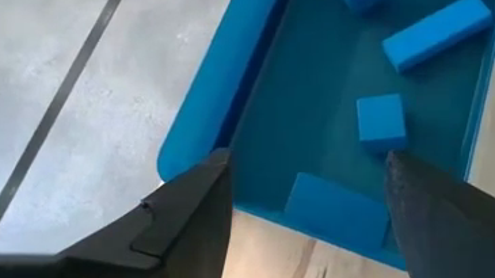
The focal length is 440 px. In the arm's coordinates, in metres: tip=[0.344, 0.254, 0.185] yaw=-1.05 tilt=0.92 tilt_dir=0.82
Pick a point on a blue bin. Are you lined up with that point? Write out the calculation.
Blue bin: pixel (294, 61)
Spot straight below the gripper: (415, 271)
Gap right in the picture ≈ -0.070 m
Gap up in the picture ≈ 0.165 m
Picture right, in the arm's axes = (cos(yaw), sin(yaw)) = (cos(-1.05), sin(-1.05)) = (0.498, -0.867)
Picture up, in the arm's axes = (-sin(yaw), cos(yaw)) = (0.867, 0.498)
Move = gap right × picture right + gap up × picture up = -0.070 × (0.498, -0.867) + 0.165 × (0.867, 0.498) = (0.108, 0.143) m
New position = tip + move = (0.344, 0.254) + (0.108, 0.143) = (0.452, 0.397) m
Length of the move = √(0.108² + 0.143²) = 0.179 m
Lined up (within 0.02 m)? 0.179 ≥ 0.02, so no
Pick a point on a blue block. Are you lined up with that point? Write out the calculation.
Blue block: pixel (463, 18)
Spot straight below the gripper: (415, 271)
Gap right in the picture ≈ 0.061 m
Gap up in the picture ≈ 0.162 m
Picture right, in the arm's axes = (cos(yaw), sin(yaw)) = (cos(-1.05), sin(-1.05)) = (0.498, -0.867)
Picture up, in the arm's axes = (-sin(yaw), cos(yaw)) = (0.867, 0.498)
Move = gap right × picture right + gap up × picture up = 0.061 × (0.498, -0.867) + 0.162 × (0.867, 0.498) = (0.171, 0.028) m
New position = tip + move = (0.344, 0.254) + (0.171, 0.028) = (0.515, 0.282) m
Length of the move = √(0.171² + 0.028²) = 0.173 m
Lined up (within 0.02 m)? 0.173 ≥ 0.02, so no
